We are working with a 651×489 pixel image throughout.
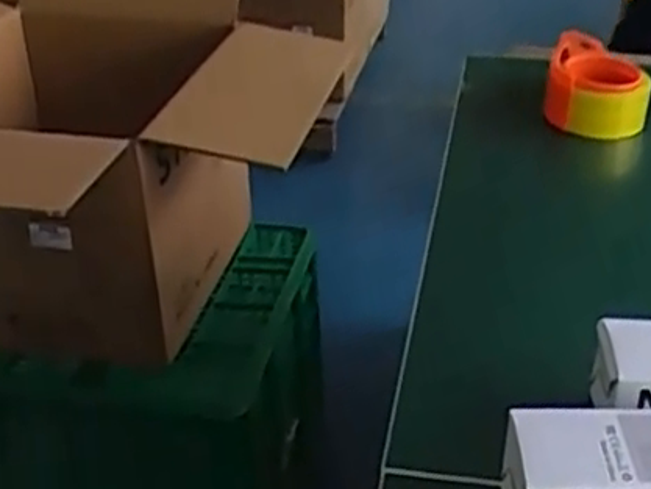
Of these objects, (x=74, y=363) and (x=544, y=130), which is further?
(x=74, y=363)

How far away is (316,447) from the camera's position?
1.58 meters

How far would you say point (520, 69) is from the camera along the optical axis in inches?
40.77

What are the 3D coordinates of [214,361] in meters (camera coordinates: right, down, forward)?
(-0.140, 0.148, 1.255)

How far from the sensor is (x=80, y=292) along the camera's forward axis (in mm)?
1255

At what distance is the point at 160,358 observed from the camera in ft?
4.31

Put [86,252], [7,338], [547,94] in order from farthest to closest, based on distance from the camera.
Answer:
[7,338]
[86,252]
[547,94]

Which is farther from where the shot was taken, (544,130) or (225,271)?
(225,271)

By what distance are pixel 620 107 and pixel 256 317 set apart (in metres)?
0.60

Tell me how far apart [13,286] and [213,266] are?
0.27 meters

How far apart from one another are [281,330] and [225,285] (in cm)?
12.3

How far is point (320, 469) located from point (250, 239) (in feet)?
1.26

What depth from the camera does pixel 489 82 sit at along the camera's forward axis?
106.3cm

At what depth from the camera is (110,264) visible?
1202mm

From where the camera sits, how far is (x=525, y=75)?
103.1cm

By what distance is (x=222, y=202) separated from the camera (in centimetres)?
135.7

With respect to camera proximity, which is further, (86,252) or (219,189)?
(219,189)

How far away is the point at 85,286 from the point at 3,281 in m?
0.11

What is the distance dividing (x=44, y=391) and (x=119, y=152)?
1.389ft

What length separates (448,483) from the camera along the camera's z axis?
1.926ft

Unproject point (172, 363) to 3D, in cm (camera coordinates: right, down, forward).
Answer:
(-19.9, 15.5, 129.5)

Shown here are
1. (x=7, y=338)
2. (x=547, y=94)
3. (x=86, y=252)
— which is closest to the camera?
(x=547, y=94)

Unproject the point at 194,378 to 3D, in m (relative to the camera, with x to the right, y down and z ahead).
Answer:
(-0.163, 0.167, 1.237)
